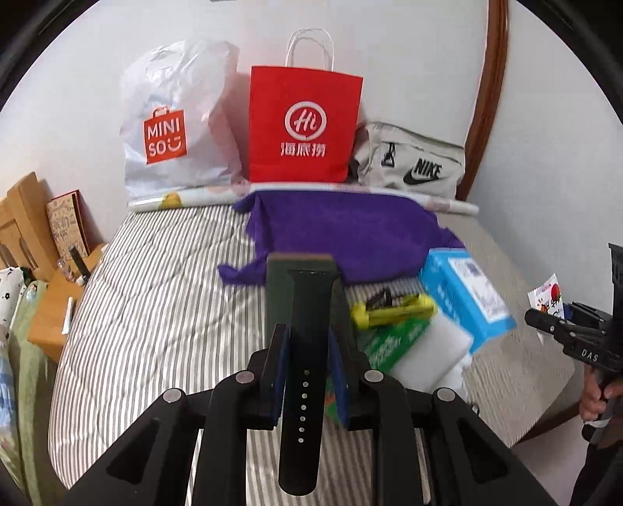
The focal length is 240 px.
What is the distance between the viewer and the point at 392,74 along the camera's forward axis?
0.445 meters

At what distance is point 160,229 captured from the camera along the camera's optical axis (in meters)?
0.371

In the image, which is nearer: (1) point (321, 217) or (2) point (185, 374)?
(2) point (185, 374)

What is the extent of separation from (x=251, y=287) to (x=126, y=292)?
18.8 centimetres

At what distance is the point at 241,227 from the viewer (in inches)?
15.52

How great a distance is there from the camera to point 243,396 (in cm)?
7.0

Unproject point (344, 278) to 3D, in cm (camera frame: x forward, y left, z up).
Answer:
(30.8, -4.7, -1.1)

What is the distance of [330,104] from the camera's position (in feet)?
1.309

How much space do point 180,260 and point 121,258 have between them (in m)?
0.119

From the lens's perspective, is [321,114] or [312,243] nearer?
[312,243]

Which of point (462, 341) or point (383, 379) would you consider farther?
point (462, 341)

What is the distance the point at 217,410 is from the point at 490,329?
296 mm

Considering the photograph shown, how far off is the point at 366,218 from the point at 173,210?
0.383 metres

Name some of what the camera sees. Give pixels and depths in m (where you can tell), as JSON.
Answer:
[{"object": "white plastic Miniso bag", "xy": [175, 129], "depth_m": 0.319}, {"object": "black perforated rubber watch strap", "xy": [306, 350], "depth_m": 0.114}, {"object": "blue paper-wrapped tissue pack", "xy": [467, 296], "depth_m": 0.255}, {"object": "dark rectangular tin", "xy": [284, 278]}, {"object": "purple fleece cloth", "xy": [343, 234], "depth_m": 0.405}, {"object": "grey-striped quilted bed", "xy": [156, 311], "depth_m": 0.255}]

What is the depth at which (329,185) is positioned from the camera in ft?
1.526

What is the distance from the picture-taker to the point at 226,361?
229 millimetres

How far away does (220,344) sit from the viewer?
0.800ft

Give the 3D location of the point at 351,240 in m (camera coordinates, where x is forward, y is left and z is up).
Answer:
(0.392, -0.072, 0.049)
